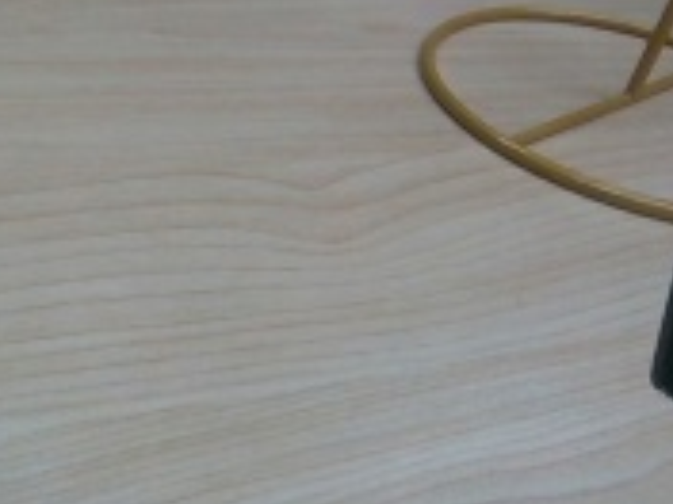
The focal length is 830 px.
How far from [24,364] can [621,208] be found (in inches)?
7.57

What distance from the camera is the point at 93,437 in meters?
0.168

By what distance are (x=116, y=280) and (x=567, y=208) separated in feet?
0.477

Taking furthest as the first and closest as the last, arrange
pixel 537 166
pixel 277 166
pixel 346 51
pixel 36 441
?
pixel 346 51 > pixel 537 166 > pixel 277 166 > pixel 36 441

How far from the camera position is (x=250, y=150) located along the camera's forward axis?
26.6 cm

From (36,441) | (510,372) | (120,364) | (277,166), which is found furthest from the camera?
(277,166)

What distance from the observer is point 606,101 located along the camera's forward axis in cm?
33.2

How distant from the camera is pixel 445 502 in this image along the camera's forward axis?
17.8 centimetres

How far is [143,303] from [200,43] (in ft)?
0.495

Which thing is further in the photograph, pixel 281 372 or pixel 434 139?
pixel 434 139

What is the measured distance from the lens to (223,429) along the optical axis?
0.583 feet

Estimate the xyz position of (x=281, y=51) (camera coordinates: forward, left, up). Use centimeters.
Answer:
(32.6, 2.2, 7.9)

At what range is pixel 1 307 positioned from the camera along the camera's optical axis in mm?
189

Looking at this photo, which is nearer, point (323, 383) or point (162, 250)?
point (323, 383)

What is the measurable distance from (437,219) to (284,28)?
0.131 m

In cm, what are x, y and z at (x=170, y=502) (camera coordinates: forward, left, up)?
(16.1, 3.3, -4.9)

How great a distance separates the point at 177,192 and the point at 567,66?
19.5 cm

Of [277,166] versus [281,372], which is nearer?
[281,372]

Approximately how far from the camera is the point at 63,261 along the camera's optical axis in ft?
0.679

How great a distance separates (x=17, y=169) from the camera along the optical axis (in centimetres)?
23.2

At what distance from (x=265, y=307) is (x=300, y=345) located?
0.014 meters

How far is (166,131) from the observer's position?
26.5cm

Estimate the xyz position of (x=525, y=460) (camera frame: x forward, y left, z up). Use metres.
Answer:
(0.191, -0.039, -0.044)
